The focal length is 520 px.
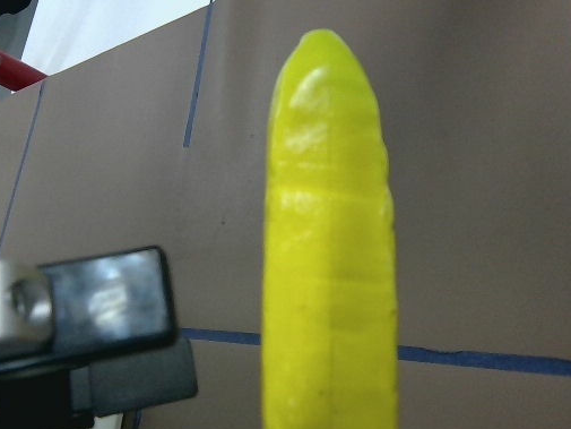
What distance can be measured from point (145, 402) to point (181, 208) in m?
0.394

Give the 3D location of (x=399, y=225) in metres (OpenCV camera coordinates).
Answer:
(0.087, 0.009, 0.403)

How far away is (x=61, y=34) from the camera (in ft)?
3.685

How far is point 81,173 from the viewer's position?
0.714 meters

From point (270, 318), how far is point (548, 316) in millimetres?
277

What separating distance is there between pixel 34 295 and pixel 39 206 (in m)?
0.709

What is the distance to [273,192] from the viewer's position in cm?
10.8

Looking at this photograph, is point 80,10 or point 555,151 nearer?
point 555,151

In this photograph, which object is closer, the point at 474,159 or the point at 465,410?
the point at 465,410

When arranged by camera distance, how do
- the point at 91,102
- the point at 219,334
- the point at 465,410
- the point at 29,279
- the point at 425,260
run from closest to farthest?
the point at 29,279, the point at 465,410, the point at 425,260, the point at 219,334, the point at 91,102

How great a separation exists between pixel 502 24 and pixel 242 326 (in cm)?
32.4

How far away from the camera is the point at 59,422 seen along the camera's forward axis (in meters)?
0.168

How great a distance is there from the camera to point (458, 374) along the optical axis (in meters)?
0.345

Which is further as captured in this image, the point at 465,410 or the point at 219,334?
the point at 219,334

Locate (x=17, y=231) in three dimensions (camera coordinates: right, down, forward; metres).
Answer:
(-0.404, 0.026, 0.779)

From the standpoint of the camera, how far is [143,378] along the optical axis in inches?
7.22

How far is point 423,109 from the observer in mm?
420

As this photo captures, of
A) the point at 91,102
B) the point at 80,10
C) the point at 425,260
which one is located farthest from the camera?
the point at 80,10

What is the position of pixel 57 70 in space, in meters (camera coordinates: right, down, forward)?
(-0.476, -0.300, 1.080)

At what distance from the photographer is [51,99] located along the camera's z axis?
2.766ft

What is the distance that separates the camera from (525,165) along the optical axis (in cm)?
35.9

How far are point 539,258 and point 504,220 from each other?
0.034 m

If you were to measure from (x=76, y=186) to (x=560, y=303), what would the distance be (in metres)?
0.608
